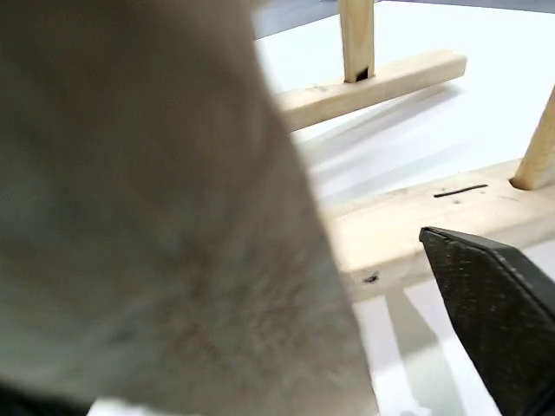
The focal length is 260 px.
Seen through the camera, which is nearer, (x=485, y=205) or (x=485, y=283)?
(x=485, y=283)

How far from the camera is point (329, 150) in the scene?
0.23 metres

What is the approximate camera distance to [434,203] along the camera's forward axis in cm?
11.6

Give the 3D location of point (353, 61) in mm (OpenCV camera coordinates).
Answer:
(60, -145, 240)

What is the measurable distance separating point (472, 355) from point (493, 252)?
28mm

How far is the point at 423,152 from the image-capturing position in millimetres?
194

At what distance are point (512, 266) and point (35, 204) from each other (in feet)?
0.30

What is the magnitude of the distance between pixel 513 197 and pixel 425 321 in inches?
2.54

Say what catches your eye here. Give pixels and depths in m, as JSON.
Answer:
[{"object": "crossbar", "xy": [372, 87], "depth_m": 0.244}]

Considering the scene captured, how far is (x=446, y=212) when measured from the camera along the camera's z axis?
0.11 m

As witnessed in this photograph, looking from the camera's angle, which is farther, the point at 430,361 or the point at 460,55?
the point at 460,55

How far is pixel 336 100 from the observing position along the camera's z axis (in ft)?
0.80

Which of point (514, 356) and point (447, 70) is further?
point (447, 70)

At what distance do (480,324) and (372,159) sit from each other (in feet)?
0.51

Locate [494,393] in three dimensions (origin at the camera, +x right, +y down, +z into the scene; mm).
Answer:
(49, 41, 61)

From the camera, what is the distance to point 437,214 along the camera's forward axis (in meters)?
0.11

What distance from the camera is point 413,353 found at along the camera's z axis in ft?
0.36

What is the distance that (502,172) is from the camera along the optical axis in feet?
0.40
